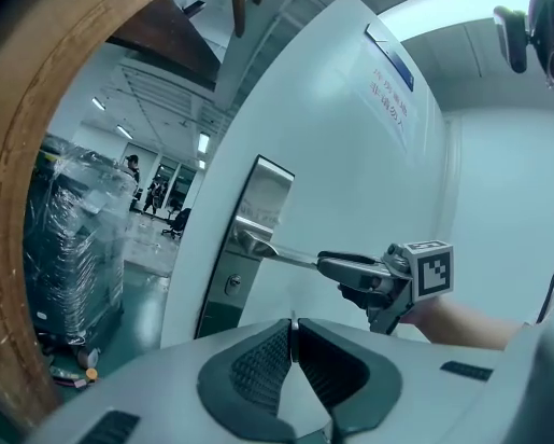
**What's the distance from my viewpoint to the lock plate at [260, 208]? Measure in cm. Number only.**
26

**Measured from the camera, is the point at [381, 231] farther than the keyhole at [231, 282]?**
Yes

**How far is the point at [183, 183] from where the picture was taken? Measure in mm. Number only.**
3917

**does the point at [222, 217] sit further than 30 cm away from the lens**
No

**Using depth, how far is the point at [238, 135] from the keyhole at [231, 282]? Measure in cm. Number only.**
23

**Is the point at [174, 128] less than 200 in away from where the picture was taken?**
Yes

